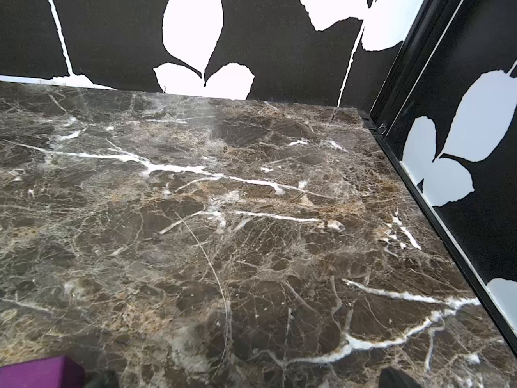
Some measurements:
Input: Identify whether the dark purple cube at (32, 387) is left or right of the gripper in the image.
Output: left
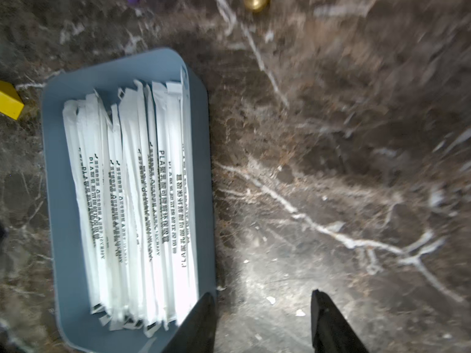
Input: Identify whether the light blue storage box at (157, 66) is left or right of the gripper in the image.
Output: left
